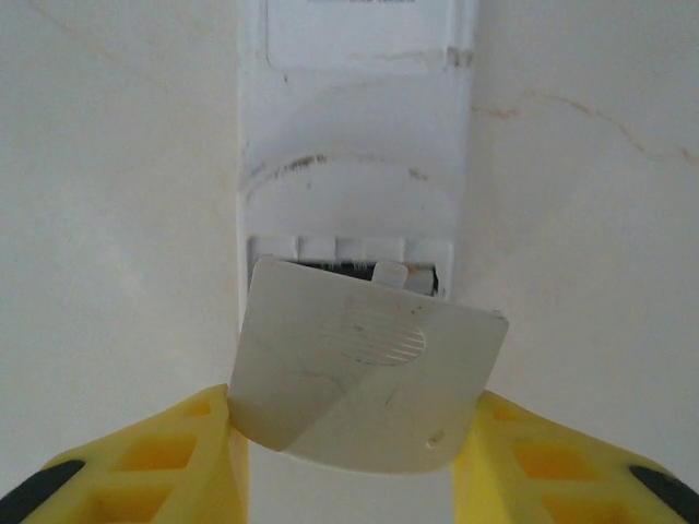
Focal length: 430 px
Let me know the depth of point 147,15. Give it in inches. 4.2 in
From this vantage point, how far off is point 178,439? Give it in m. 0.071 m
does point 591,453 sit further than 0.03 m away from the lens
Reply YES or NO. YES
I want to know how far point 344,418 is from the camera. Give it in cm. 8.5 cm
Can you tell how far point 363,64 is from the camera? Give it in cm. 9.5 cm
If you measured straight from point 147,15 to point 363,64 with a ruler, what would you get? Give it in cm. 5.8 cm
